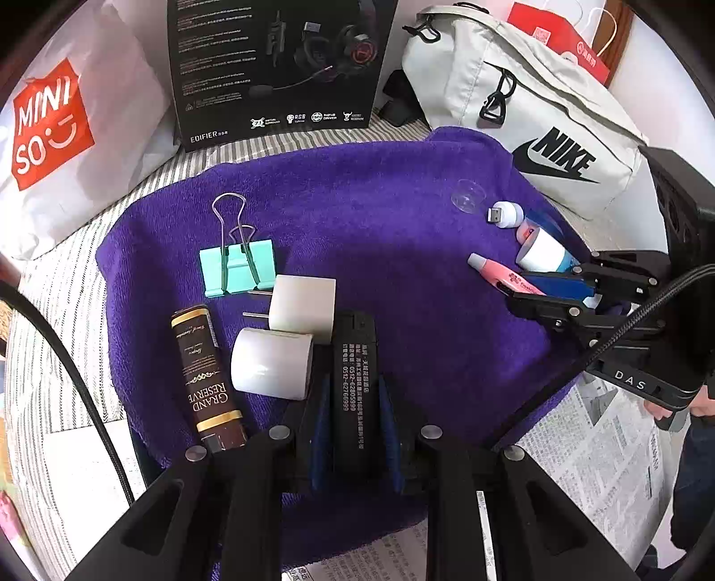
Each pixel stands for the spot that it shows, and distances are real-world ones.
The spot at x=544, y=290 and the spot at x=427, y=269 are 3.5 inches apart.
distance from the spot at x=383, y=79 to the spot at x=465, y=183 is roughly 8.8 inches
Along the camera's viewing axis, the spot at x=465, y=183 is 8.7 inches out.
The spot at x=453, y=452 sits 2.7 inches from the camera.
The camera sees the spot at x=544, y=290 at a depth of 6.2 inches.
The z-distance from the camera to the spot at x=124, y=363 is 3.4 inches.
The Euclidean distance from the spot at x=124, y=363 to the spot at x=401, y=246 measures 6.7 inches.
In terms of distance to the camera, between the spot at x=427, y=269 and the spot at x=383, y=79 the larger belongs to the spot at x=383, y=79.
